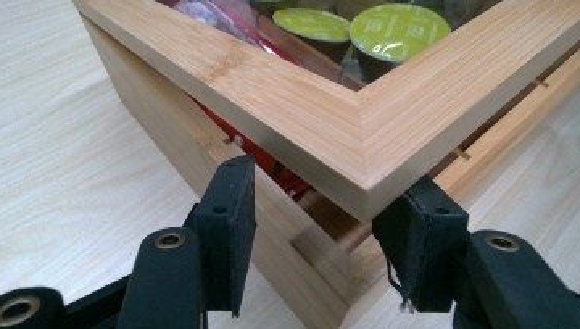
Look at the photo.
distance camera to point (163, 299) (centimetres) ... 5.4
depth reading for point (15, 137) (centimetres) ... 24.8
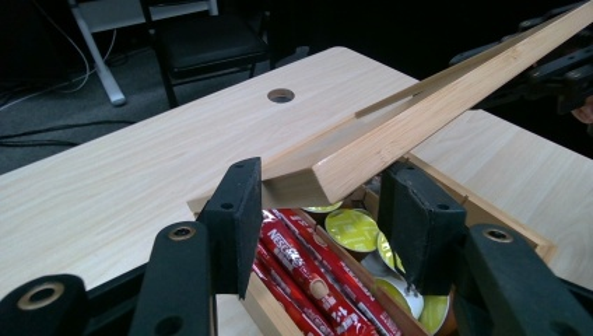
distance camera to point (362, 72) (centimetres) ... 62.7
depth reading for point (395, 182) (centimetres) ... 8.3
